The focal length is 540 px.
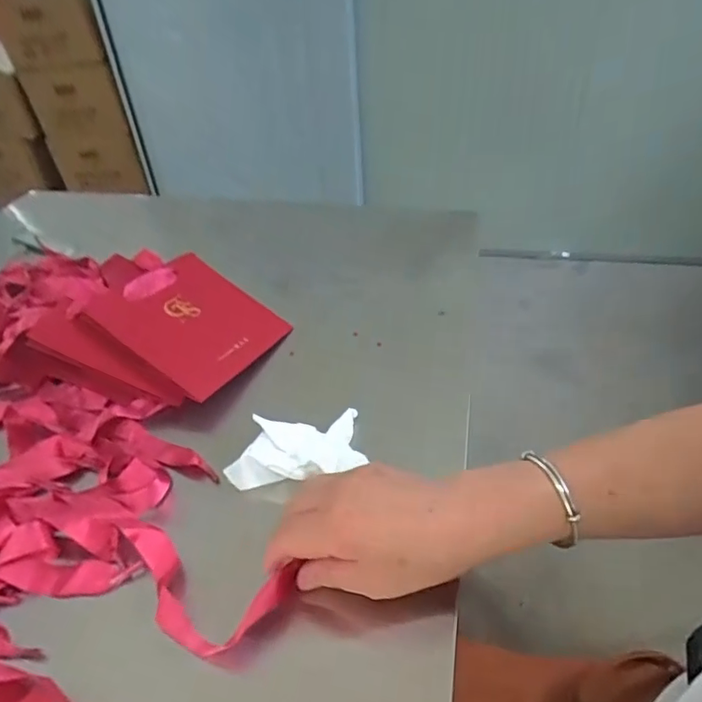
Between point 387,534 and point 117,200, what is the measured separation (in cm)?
70.3

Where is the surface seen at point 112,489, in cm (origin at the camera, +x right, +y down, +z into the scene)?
(-17.0, 9.9, 38.5)

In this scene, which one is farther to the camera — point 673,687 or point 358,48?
point 358,48

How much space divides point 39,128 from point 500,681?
2.398 m

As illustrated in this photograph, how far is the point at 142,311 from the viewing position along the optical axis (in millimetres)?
497

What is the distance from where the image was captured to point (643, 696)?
403 mm

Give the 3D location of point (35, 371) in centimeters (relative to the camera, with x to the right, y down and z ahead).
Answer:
(-28.3, 1.9, 48.5)

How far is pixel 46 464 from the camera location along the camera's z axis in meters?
0.427

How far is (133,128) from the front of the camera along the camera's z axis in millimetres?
2038

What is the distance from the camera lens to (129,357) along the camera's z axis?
0.463 meters

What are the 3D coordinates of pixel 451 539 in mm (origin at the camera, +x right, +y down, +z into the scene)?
(56, 106, 304)

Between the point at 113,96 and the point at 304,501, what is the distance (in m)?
2.079

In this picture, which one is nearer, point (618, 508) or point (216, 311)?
point (618, 508)

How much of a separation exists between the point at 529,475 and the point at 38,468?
367 mm

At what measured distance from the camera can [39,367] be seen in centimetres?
47.8

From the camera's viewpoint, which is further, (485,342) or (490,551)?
(485,342)

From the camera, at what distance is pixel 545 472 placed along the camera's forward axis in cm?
33.1

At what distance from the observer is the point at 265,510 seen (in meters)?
0.424

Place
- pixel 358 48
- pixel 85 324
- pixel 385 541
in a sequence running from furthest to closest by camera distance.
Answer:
pixel 358 48 → pixel 85 324 → pixel 385 541

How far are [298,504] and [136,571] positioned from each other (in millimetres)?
129

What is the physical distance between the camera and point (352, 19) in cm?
133.2

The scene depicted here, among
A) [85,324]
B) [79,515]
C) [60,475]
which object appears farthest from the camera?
[85,324]

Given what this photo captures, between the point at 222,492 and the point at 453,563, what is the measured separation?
199 millimetres
